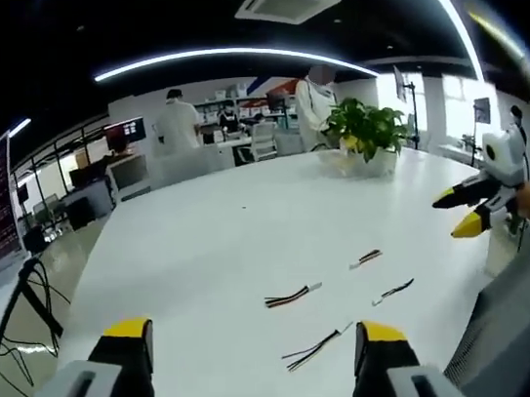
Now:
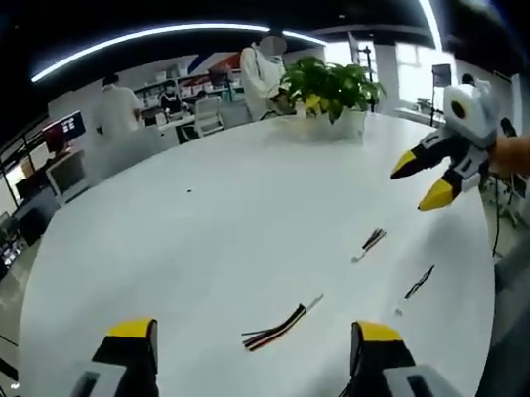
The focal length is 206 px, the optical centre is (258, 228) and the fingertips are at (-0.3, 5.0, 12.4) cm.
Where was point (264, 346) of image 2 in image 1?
[277, 306]
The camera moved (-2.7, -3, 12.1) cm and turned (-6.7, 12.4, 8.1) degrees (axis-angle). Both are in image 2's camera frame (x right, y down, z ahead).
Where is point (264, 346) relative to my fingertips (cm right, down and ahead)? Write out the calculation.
Match in image 1: (277, 306)
Lens distortion: too large to triangulate
Depth ≈ 16.2 cm
Right of the camera ≈ 0.5 cm
Down from the camera ≈ 10.6 cm
Offset = (right, down, depth) - fingertips = (0.5, 10.6, 16.2) - (-0.3, 5.0, 12.4) = (0.8, 5.6, 3.8) cm
Is that point where the fingertips would close? no
